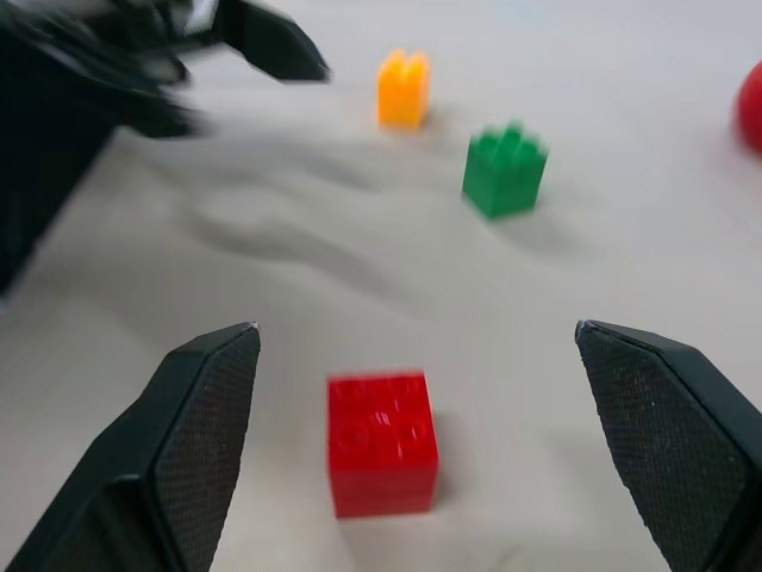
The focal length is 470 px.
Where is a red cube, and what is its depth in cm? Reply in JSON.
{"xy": [381, 442], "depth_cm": 13.2}
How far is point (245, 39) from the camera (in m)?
0.233
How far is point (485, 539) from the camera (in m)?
0.150
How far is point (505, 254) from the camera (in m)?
0.245
